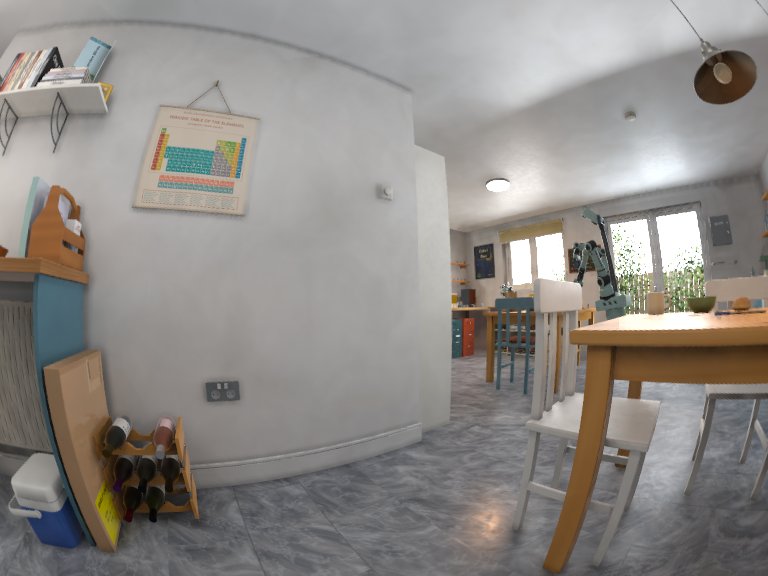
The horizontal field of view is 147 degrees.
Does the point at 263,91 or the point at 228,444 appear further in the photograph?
the point at 263,91

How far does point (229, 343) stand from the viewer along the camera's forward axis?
3.635ft

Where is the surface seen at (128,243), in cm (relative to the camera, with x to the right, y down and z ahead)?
(-101.2, -17.6, 87.7)

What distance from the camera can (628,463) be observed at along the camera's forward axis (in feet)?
1.61

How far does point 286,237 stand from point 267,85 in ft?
2.75

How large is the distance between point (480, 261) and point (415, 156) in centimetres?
394.9

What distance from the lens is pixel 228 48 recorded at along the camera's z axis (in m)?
1.08

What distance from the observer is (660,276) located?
284.1 centimetres

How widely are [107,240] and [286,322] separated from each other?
2.850 feet

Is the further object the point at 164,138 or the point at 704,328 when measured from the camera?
the point at 164,138

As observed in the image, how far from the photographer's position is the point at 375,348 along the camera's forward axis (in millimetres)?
1509

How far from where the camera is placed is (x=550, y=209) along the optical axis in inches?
161.56

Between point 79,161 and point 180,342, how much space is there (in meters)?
0.93

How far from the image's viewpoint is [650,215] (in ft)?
9.60

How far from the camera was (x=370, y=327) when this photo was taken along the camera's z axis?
150.0 centimetres

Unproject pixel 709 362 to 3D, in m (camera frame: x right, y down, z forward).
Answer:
(0.660, 0.151, 0.334)

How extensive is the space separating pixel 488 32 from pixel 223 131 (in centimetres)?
149.1

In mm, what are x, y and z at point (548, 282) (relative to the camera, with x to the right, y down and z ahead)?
(491, -16, 805)

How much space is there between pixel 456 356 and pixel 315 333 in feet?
12.00

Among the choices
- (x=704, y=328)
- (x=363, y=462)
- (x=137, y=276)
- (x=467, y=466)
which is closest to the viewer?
(x=704, y=328)

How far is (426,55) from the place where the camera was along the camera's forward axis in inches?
55.84

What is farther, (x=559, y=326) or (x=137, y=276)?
(x=559, y=326)

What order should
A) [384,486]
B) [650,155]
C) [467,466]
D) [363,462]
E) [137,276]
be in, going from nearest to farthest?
1. [137,276]
2. [384,486]
3. [467,466]
4. [363,462]
5. [650,155]
